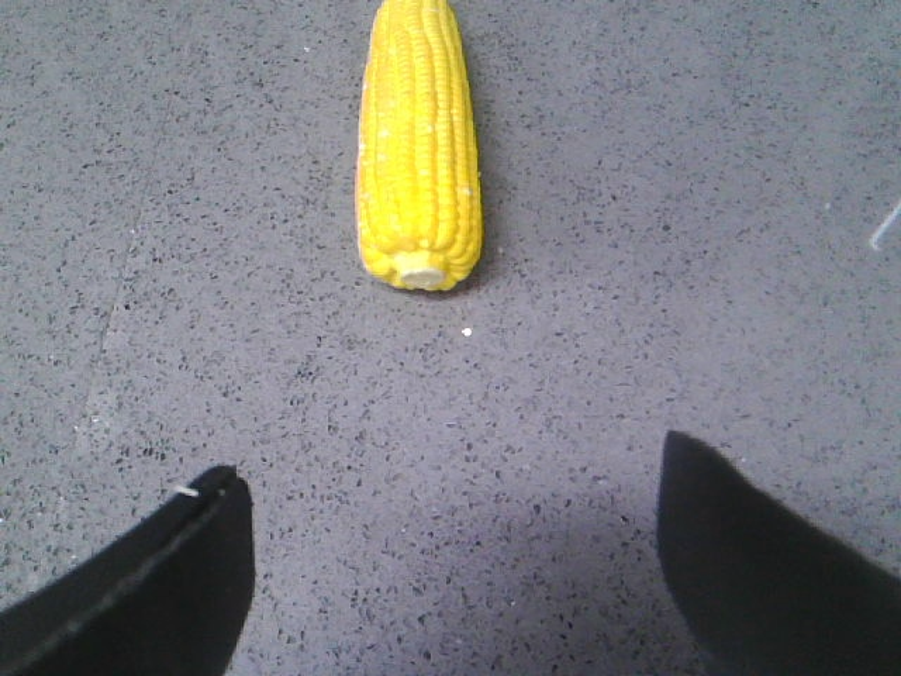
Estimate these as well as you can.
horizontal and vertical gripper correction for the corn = left by 1.6 centimeters; up by 3.4 centimeters
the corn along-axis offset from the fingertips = 17.9 centimeters
